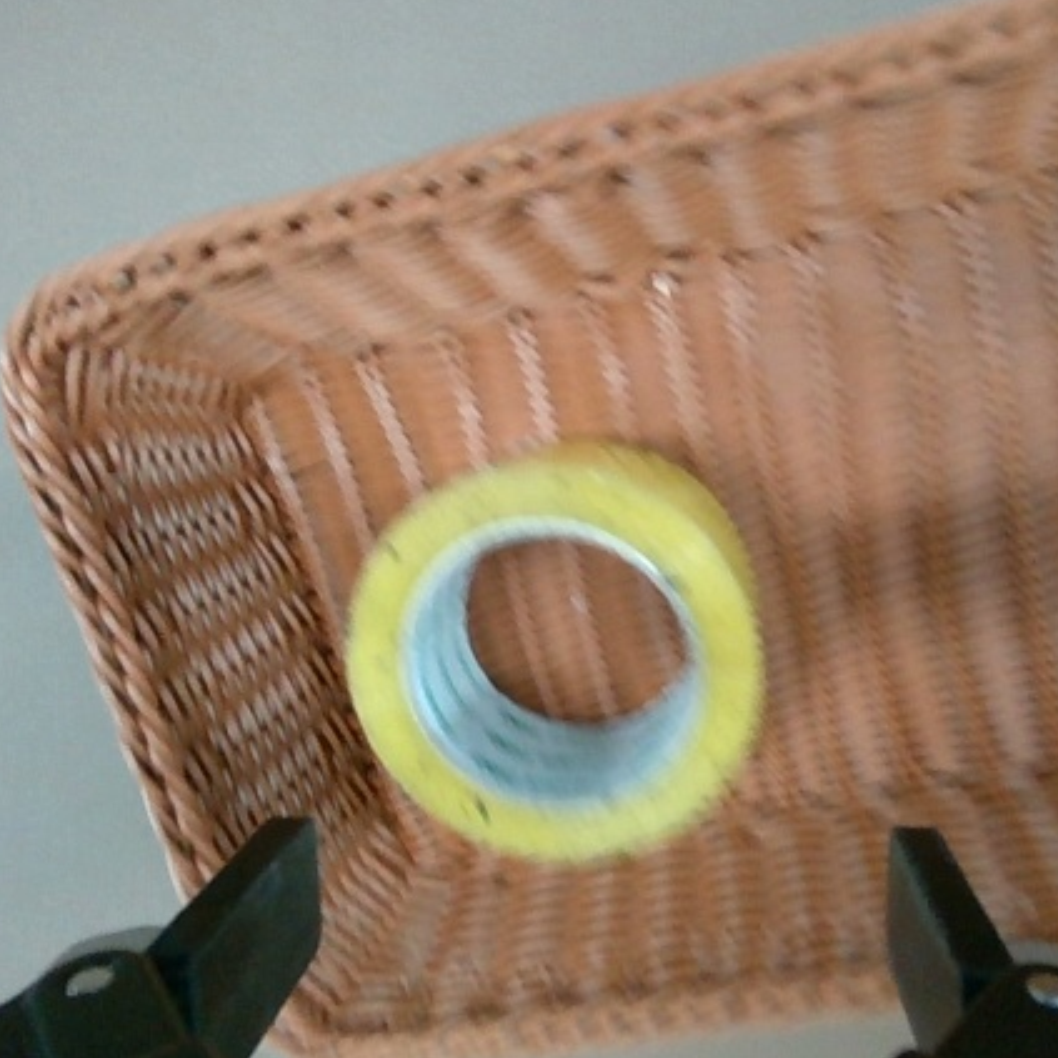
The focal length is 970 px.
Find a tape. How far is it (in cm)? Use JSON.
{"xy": [571, 824], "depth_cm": 26.8}
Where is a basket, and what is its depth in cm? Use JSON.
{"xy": [111, 531], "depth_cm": 26.7}
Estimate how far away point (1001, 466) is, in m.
0.285
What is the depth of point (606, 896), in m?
0.312
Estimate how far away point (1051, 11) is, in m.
0.209
